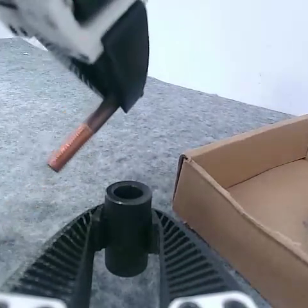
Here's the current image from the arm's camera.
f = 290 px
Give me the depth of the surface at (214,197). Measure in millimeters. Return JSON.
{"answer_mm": 147}
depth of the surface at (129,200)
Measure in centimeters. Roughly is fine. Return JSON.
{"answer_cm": 11}
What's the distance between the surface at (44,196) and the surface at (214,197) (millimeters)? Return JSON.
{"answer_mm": 113}
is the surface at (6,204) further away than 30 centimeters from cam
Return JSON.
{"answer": false}
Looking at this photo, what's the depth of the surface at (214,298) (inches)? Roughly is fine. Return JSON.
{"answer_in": 3}
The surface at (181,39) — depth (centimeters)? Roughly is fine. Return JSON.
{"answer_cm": 41}
